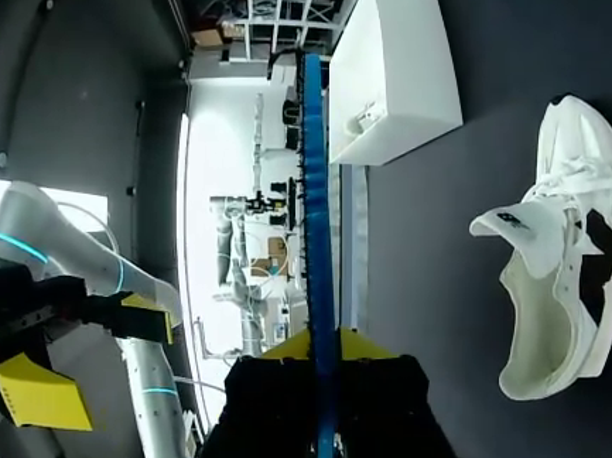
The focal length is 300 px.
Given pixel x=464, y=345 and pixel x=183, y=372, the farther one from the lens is pixel x=183, y=372.
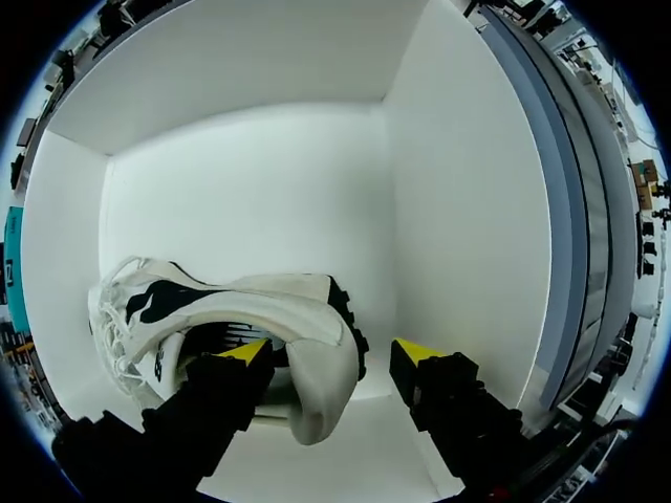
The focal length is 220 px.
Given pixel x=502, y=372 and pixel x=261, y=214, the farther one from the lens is pixel x=261, y=214.
